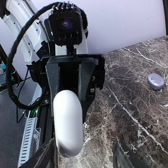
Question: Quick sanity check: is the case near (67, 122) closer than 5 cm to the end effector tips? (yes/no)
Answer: Yes.

